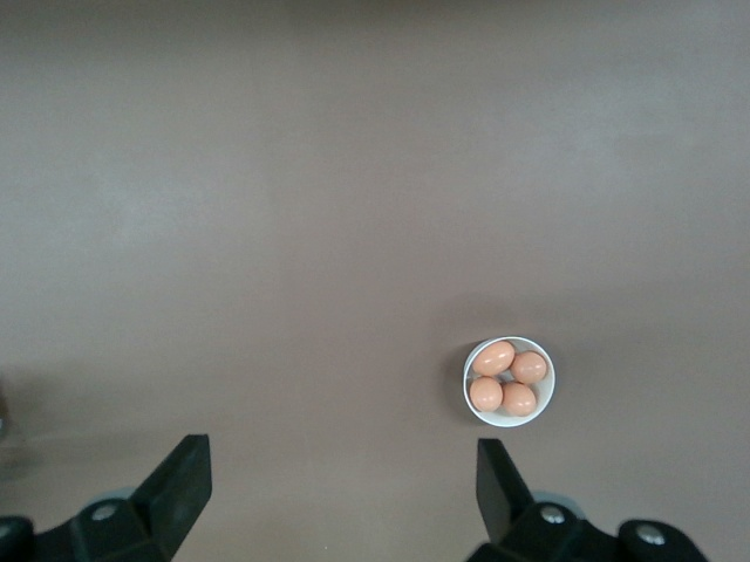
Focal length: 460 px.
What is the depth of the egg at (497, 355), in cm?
59.1
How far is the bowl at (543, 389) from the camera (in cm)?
58.6
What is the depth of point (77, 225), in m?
0.567
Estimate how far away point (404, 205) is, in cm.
58.8
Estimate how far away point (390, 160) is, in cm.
58.0
